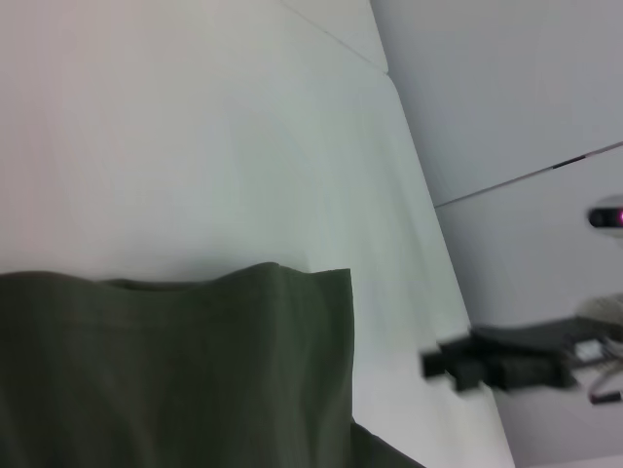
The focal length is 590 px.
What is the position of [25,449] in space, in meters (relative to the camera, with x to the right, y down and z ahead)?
(-0.097, 0.074, 0.208)

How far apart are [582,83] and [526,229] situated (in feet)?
0.637

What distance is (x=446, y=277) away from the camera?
76.9cm

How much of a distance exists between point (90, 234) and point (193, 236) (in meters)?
0.074

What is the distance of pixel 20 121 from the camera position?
0.861 ft

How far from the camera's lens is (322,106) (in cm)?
58.1

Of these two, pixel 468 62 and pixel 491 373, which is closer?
pixel 491 373

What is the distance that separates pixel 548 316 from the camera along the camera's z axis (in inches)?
30.66

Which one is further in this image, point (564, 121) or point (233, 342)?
point (564, 121)

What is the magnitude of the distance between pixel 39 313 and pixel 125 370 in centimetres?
4.5

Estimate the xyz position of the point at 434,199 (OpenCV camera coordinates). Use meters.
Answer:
(0.184, -0.054, 0.842)

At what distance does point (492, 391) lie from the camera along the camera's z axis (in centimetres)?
80.4

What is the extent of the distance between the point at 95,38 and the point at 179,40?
0.081 metres

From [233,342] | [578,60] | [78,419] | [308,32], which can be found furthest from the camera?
[578,60]

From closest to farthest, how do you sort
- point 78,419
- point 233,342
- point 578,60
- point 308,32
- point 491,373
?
point 78,419
point 233,342
point 491,373
point 308,32
point 578,60

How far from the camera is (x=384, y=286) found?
1.889ft

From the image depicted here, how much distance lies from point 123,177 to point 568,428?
0.696m

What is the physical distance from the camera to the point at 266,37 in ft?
1.682

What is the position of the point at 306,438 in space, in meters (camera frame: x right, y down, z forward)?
(0.001, 0.116, 0.345)

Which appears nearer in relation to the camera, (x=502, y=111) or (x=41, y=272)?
(x=41, y=272)

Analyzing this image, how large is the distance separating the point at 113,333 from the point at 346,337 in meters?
0.204

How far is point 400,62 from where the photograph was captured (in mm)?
854

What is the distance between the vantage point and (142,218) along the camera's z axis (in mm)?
310
